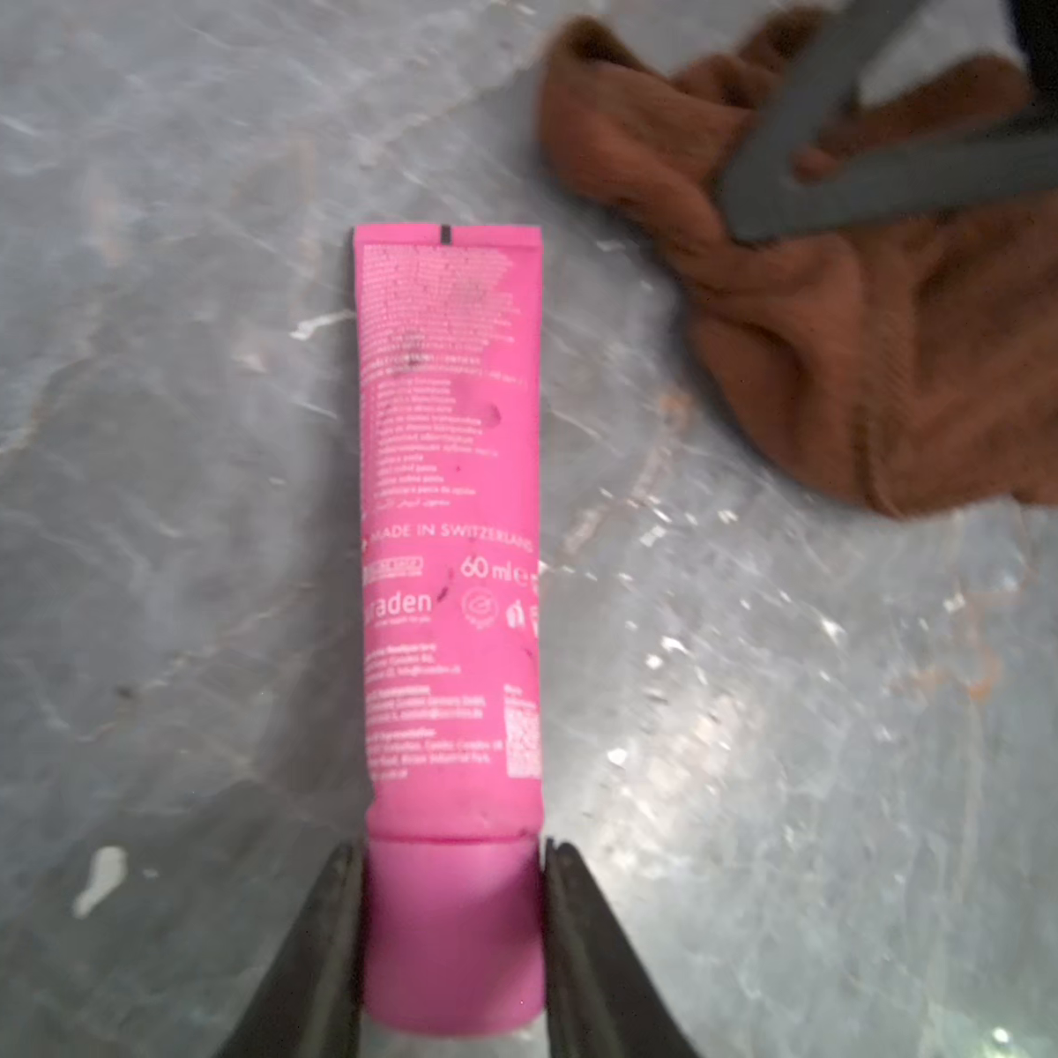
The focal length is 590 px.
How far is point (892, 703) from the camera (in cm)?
14.5
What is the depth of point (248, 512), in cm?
12.9
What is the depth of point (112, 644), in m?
0.12
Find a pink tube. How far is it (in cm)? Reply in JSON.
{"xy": [447, 512], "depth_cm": 10.4}
